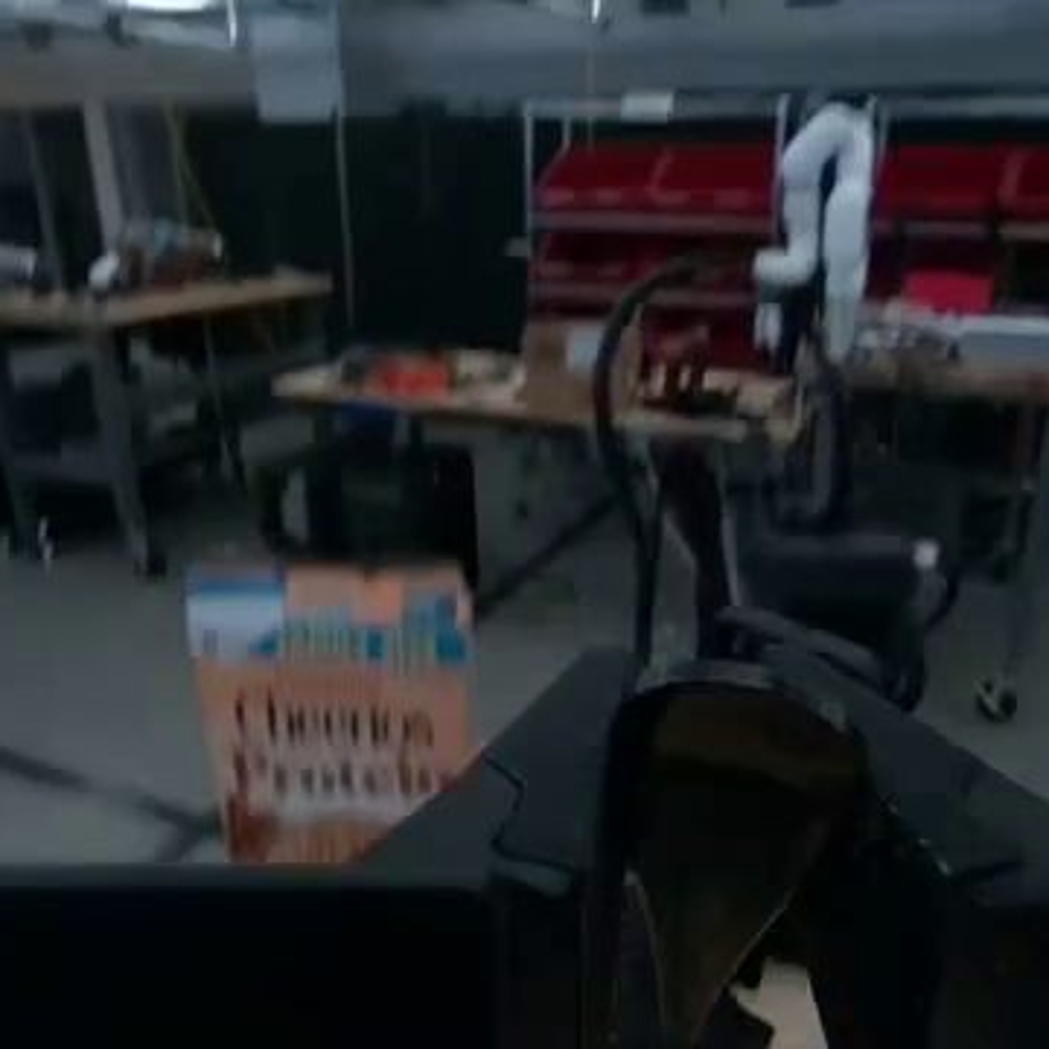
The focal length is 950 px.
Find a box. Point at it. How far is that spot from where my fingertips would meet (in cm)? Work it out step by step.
Where the fingertips would meet: at (714, 698), depth ≈ 11.0 cm
Box: at (333, 642), depth ≈ 66.0 cm
Ahead = object depth - fingertip depth = 66.0 - 11.0 = 55.0 cm
Right of the fingertips ≈ -21.5 cm
Down from the fingertips ≈ 5.8 cm
Straight-line distance = √(ahead² + right² + down²) = √(55.0² + (-21.5)² + 5.8²) = 59.3 cm
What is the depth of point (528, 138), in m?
4.567
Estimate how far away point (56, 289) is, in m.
3.761
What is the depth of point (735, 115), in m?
4.364
